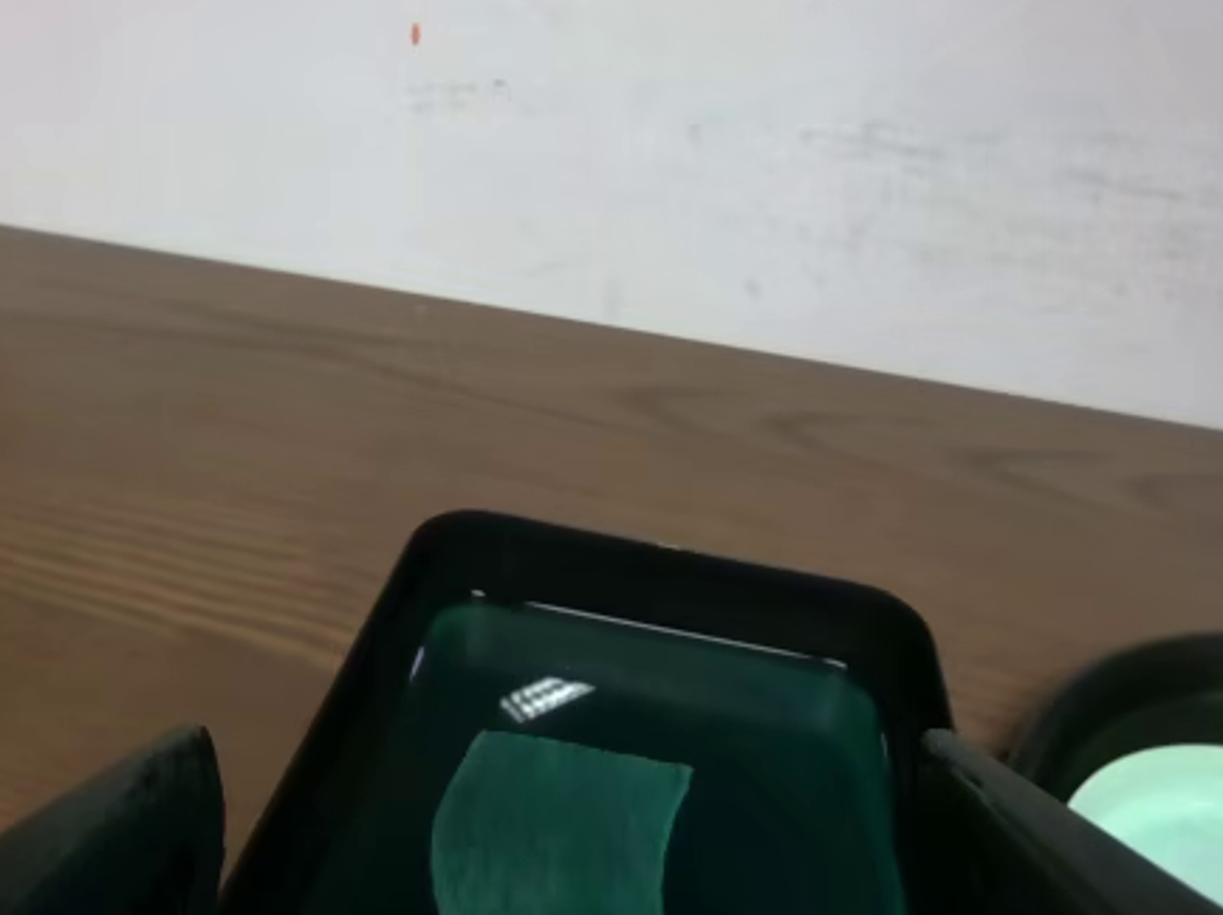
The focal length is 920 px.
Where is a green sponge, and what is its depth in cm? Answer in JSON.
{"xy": [560, 809], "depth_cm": 26.5}
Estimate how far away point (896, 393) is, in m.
0.573
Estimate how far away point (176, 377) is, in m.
0.496
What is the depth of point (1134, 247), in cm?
52.9
